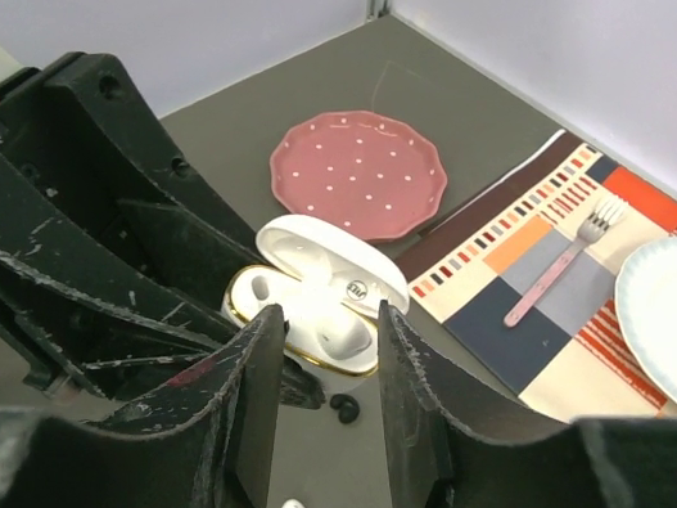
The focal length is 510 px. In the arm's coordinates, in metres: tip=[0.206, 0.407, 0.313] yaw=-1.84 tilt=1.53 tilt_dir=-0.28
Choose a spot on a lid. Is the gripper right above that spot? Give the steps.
Lid: pixel (305, 244)
Where the gripper would land: (329, 322)
Error right in the picture ≈ -0.008 m
Error up in the picture ≈ 0.021 m
Picture right, in the arm's axes = (cos(yaw), sin(yaw)) = (cos(-1.84), sin(-1.84)) = (-0.266, -0.964)
Picture up, in the arm's axes = (-sin(yaw), cos(yaw)) = (0.964, -0.266)
Move = error right × picture right + error up × picture up = -0.008 × (-0.266, -0.964) + 0.021 × (0.964, -0.266) = (0.022, 0.002) m
Goal = tip + move = (0.206, 0.407) + (0.022, 0.002) = (0.228, 0.409) m
Distance to move = √(0.022² + 0.002²) = 0.022 m
Lined up (within 0.02 m)? 0.022 ≥ 0.02, so no
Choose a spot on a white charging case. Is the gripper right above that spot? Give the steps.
White charging case: pixel (330, 277)
Where the gripper would land: (329, 322)
Error right in the picture ≈ 0.001 m
Error up in the picture ≈ 0.016 m
Picture right, in the arm's axes = (cos(yaw), sin(yaw)) = (cos(-1.84), sin(-1.84)) = (-0.266, -0.964)
Picture up, in the arm's axes = (-sin(yaw), cos(yaw)) = (0.964, -0.266)
Move = error right × picture right + error up × picture up = 0.001 × (-0.266, -0.964) + 0.016 × (0.964, -0.266) = (0.015, -0.005) m
Goal = tip + move = (0.206, 0.407) + (0.015, -0.005) = (0.221, 0.402) m
Distance to move = √(0.015² + (-0.005)²) = 0.016 m
Lined up (within 0.02 m)? 0.016 < 0.02, so yes
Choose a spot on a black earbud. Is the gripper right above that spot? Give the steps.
Black earbud: pixel (344, 404)
Where the gripper would land: (329, 322)
Error right in the picture ≈ 0.027 m
Error up in the picture ≈ 0.082 m (as if seen from straight overhead; perspective puts the point's pixel below the landing spot)
Picture right, in the arm's axes = (cos(yaw), sin(yaw)) = (cos(-1.84), sin(-1.84)) = (-0.266, -0.964)
Picture up, in the arm's axes = (-sin(yaw), cos(yaw)) = (0.964, -0.266)
Move = error right × picture right + error up × picture up = 0.027 × (-0.266, -0.964) + 0.082 × (0.964, -0.266) = (0.072, -0.048) m
Goal = tip + move = (0.206, 0.407) + (0.072, -0.048) = (0.278, 0.359) m
Distance to move = √(0.072² + (-0.048)²) = 0.087 m
Lined up (within 0.02 m)? 0.087 ≥ 0.02, so no
